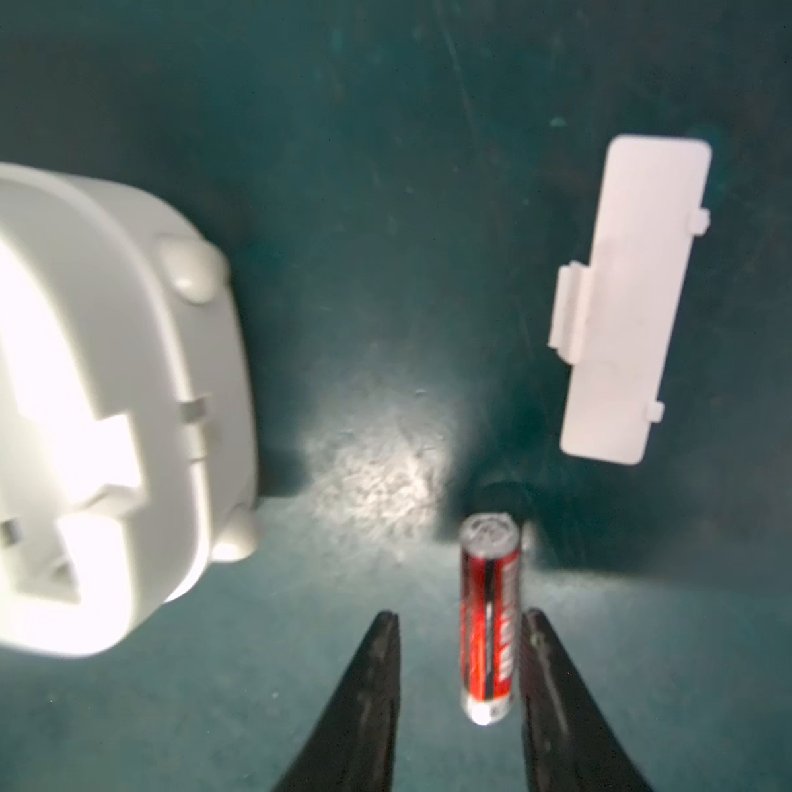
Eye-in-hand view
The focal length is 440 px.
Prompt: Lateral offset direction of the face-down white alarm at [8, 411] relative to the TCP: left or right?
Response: It's left for the face-down white alarm at [8, 411].

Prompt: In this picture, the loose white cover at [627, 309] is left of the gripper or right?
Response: Right, I think.

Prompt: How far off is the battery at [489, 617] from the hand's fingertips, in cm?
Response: It measures 1 cm.

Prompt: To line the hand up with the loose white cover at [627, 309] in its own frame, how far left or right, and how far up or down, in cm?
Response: Move the gripper 4 cm right and 6 cm up.

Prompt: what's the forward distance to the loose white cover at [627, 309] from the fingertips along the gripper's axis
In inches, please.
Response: Something like 1 in.

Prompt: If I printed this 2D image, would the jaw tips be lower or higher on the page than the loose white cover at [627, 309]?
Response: The jaw tips are lower in the 2D image.

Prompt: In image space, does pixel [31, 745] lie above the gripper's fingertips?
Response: No.

